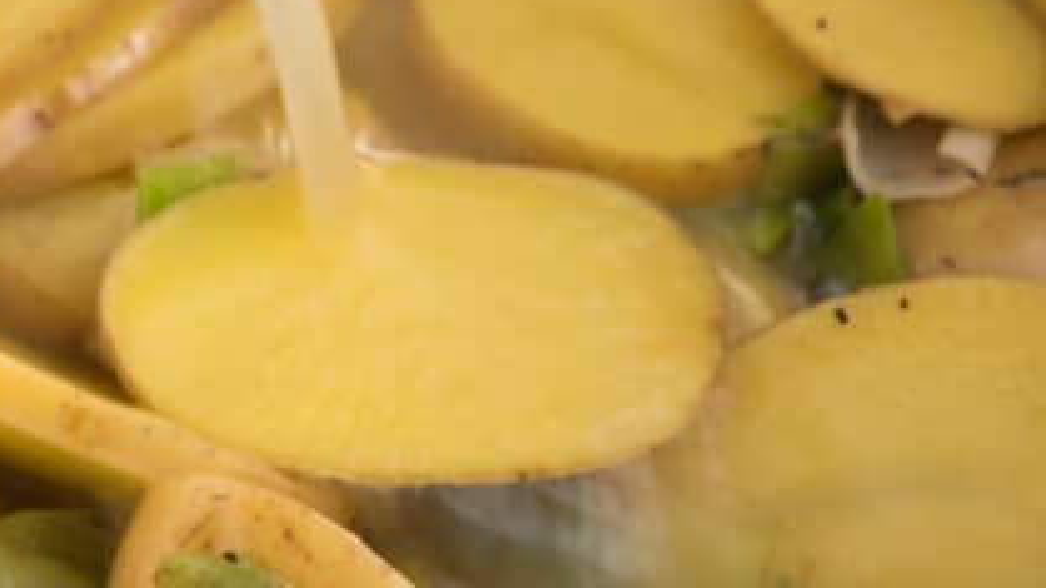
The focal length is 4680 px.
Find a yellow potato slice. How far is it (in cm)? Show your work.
Location: (419, 326)
Edge pixels: (101, 316), (719, 331)
Apparent size = √((719 − 101)² + (331 − 316)²) = 618 px
Real size ≈ 6.3 cm
Distance from the camera = focal length × real size / apparent size = 4680 × 6.3 / 618 = 47.7 cm
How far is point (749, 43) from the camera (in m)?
0.515
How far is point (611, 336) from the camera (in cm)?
47.9
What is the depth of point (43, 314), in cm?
49.2
